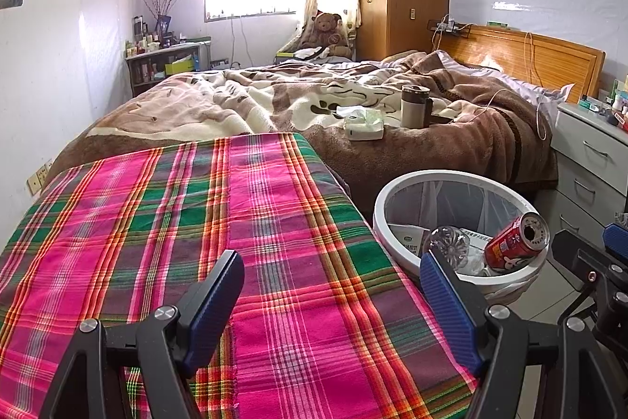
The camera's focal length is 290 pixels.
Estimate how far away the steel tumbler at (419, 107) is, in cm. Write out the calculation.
Physical span ≈ 9.0 cm
Edges: (400, 107), (431, 107)
Span in pixels = 431 − 400 = 31 px
Distance from the camera = focal length × physical span / span in pixels = 290 × 9.0 / 31 = 84.2 cm
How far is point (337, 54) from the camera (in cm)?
247.8
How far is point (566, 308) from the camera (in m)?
0.670
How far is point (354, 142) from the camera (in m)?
0.729
